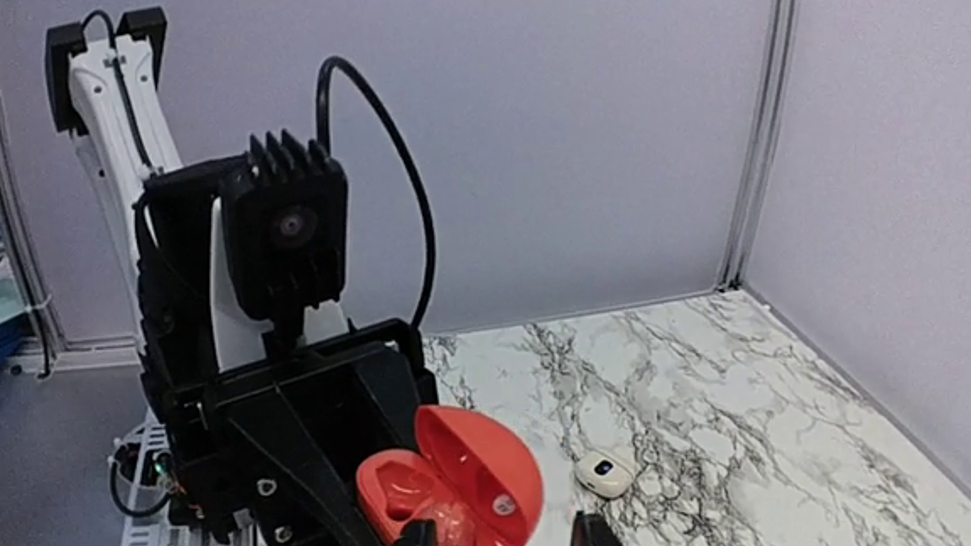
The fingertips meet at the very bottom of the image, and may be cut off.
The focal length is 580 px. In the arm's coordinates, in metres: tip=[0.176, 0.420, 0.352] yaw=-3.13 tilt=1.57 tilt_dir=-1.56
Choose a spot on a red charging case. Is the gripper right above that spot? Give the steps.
Red charging case: pixel (478, 464)
Where the gripper would land: below the picture
Offset right in the picture ≈ -0.006 m
Offset up in the picture ≈ 0.037 m
Picture right, in the arm's axes = (cos(yaw), sin(yaw)) = (cos(-3.13), sin(-3.13)) = (-1.000, -0.012)
Picture up, in the arm's axes = (-sin(yaw), cos(yaw)) = (0.012, -1.000)
Move = offset right × picture right + offset up × picture up = -0.006 × (-1.000, -0.012) + 0.037 × (0.012, -1.000) = (0.006, -0.037) m
Goal = tip + move = (0.176, 0.420) + (0.006, -0.037) = (0.182, 0.383) m
Distance to move = √(0.006² + (-0.037)²) = 0.037 m
Lined up (within 0.02 m)? 0.037 ≥ 0.02, so no
